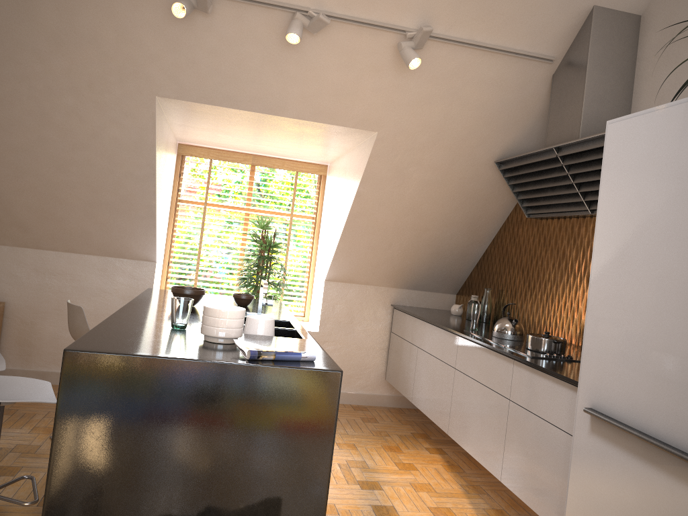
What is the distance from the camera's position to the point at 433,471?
3.89m

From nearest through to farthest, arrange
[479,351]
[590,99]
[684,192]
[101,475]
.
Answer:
[684,192], [101,475], [590,99], [479,351]

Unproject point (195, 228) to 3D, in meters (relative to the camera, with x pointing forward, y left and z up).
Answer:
(5.75, 1.44, 0.04)

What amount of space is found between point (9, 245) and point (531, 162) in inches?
160

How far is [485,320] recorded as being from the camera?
4744 mm

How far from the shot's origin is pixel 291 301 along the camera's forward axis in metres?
5.94

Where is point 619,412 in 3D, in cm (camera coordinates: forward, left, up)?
(206, -95, -62)

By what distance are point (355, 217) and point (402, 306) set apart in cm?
115

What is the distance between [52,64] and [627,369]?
11.2 ft

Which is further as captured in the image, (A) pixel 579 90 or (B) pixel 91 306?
(B) pixel 91 306

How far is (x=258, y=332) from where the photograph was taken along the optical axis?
9.58 ft

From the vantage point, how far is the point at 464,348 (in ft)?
12.5

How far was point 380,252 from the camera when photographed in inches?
198

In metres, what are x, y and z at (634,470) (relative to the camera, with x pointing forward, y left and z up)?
(1.96, -0.96, -0.78)

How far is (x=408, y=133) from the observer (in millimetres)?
4050

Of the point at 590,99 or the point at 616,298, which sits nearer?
the point at 616,298

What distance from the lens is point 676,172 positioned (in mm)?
1938

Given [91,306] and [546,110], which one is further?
[91,306]

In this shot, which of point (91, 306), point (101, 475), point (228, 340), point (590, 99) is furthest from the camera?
point (91, 306)

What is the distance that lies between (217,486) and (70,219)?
3.10 meters

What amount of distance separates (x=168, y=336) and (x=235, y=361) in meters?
0.49

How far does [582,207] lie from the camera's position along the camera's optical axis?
11.9 ft

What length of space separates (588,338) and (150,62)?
2.84 metres
